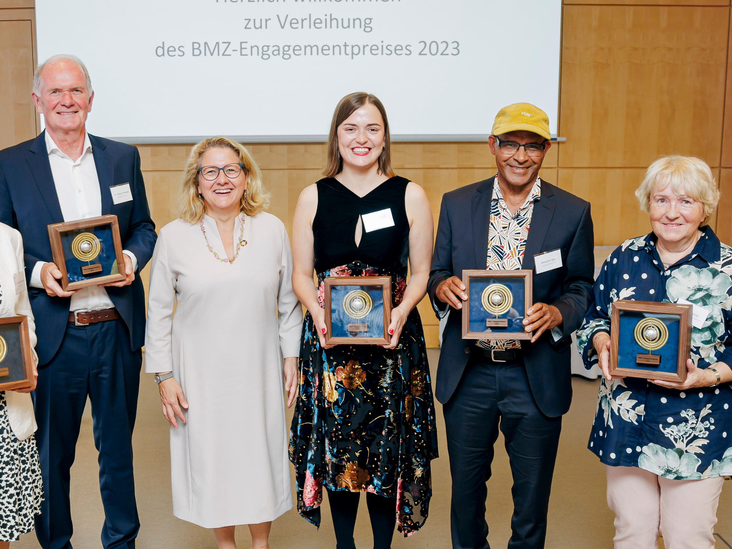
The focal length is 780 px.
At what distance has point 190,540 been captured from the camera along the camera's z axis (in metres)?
3.03

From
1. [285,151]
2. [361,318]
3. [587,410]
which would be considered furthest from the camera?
[285,151]

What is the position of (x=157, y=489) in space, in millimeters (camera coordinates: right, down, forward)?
(-957, 985, 3479)

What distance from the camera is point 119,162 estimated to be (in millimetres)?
2550

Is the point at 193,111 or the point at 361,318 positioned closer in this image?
the point at 361,318

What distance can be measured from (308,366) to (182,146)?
329 centimetres

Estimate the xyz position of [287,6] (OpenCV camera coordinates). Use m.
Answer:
(-0.53, -1.79, 5.18)

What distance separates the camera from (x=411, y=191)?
8.00ft

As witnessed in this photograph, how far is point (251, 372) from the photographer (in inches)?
95.3

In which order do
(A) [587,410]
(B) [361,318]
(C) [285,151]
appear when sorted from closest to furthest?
1. (B) [361,318]
2. (A) [587,410]
3. (C) [285,151]

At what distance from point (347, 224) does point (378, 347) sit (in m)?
0.39

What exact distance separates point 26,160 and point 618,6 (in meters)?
4.46

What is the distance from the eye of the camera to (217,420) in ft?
7.96

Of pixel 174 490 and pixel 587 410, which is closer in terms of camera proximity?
pixel 174 490

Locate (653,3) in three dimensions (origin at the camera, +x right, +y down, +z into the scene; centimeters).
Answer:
(197, -188, 557)

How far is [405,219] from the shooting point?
2.42 metres

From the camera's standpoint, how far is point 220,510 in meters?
2.45

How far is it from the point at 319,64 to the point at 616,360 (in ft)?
12.1

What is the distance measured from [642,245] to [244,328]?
1.18 metres

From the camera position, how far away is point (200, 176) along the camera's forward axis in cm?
235

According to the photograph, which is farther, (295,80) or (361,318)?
(295,80)

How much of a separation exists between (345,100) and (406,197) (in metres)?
0.35

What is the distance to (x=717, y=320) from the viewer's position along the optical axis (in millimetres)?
2115
